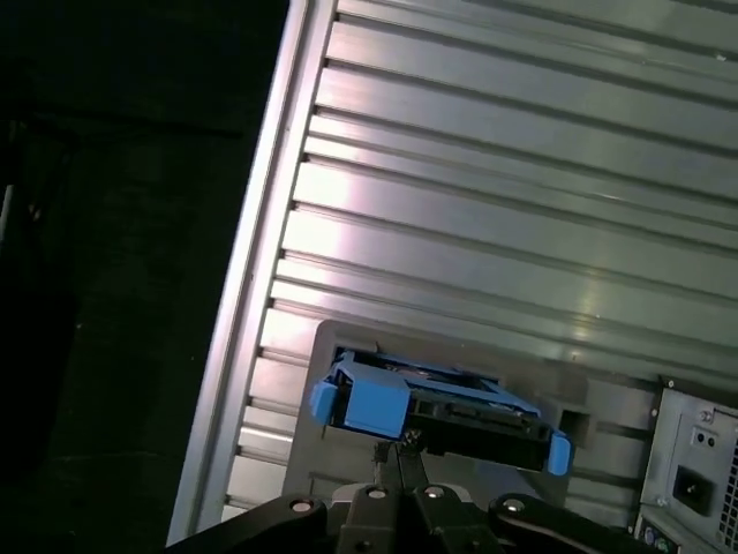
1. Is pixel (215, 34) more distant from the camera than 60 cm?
Yes
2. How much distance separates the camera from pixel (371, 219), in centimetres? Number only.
36.7
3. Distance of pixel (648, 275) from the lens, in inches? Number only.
14.4
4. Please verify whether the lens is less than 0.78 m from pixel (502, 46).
Yes
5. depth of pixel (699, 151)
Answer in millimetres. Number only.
368
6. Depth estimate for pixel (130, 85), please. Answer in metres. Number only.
1.177
